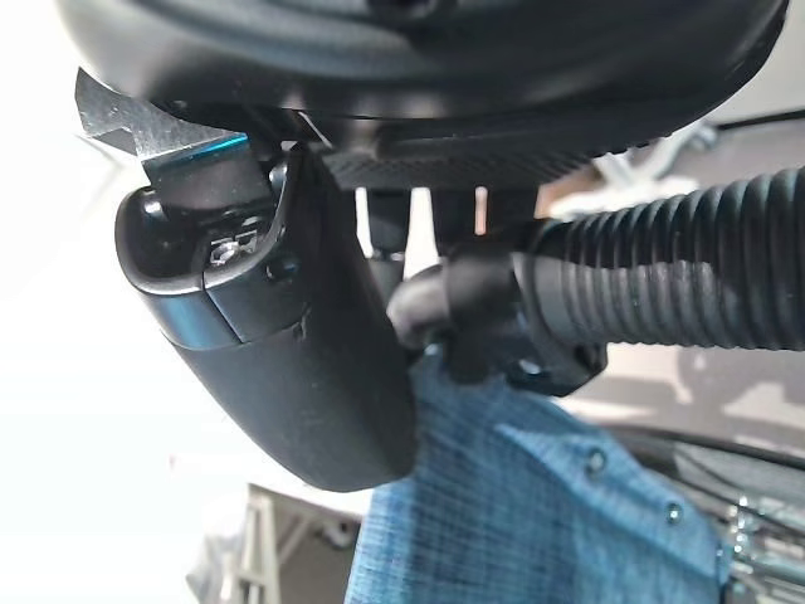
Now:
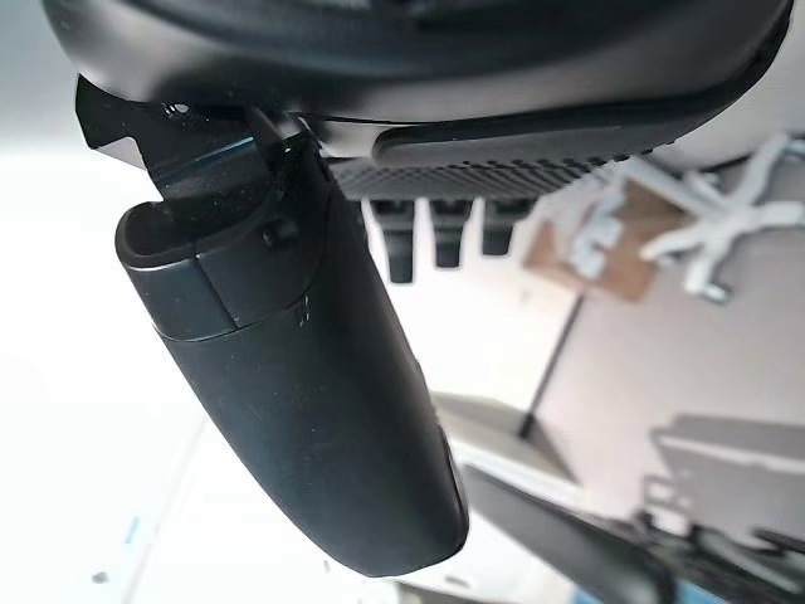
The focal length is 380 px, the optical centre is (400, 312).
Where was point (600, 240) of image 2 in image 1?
hidden
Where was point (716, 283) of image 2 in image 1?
hidden
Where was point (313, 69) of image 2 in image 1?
on the gripper
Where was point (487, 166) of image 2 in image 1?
on the gripper
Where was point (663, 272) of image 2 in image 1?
hidden
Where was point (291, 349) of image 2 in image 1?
on the gripper
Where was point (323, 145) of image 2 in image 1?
on the gripper
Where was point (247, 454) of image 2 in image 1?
on the gripper
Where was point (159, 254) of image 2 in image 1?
on the gripper
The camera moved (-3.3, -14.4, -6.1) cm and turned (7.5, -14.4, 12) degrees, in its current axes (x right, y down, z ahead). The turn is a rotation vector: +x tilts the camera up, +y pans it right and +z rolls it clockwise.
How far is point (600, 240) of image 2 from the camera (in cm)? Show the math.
Same point in image 1: hidden, so can't triangulate
Estimated depth: about 113.6 cm
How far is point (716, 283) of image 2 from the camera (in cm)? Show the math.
Same point in image 1: hidden, so can't triangulate
Estimated depth: about 95.4 cm
